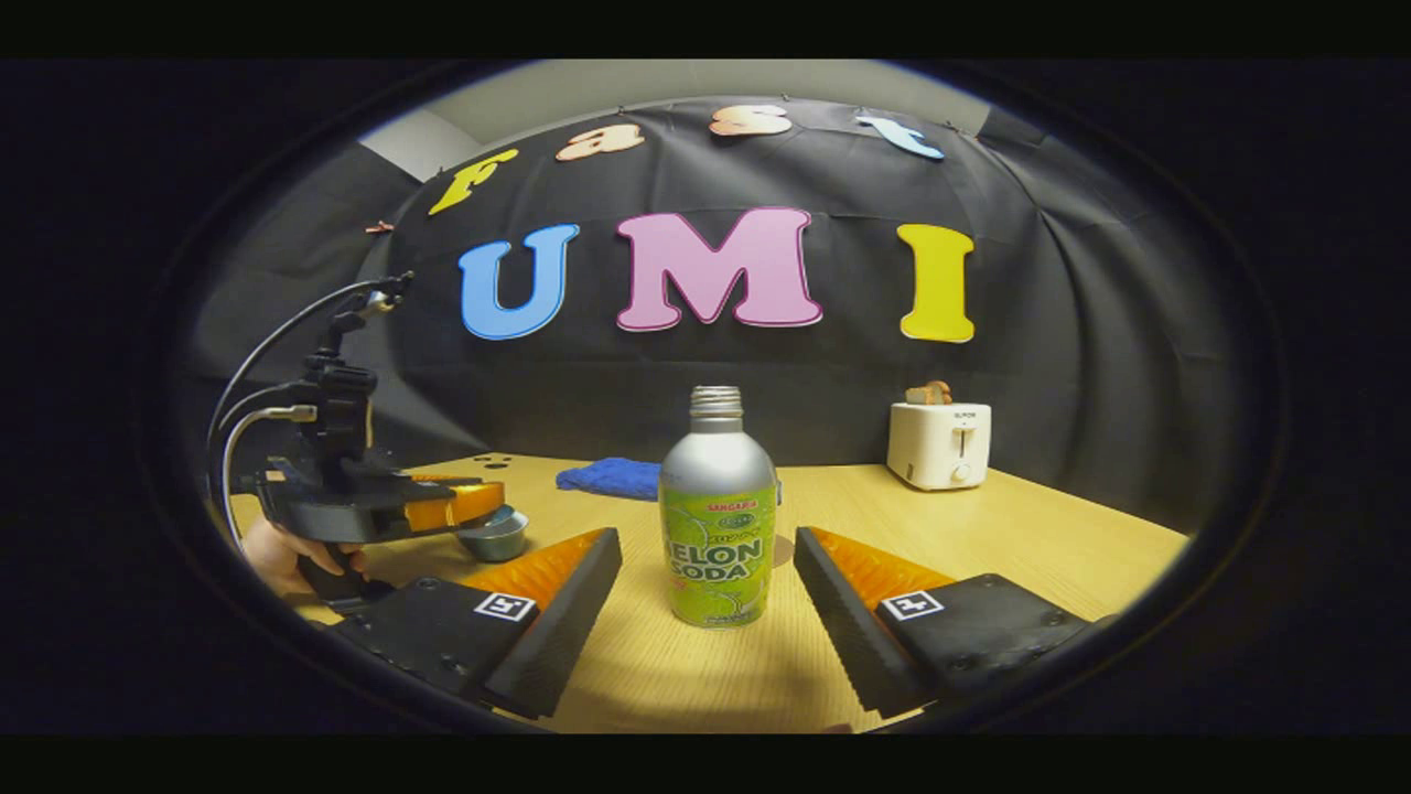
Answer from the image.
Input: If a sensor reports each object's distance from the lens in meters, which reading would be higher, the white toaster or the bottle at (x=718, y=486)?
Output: the white toaster
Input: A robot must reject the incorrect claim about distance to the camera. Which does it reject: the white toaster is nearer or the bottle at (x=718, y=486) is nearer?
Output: the white toaster is nearer
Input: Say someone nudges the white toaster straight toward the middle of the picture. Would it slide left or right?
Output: left
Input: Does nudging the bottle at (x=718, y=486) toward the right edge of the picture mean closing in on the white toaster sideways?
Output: yes
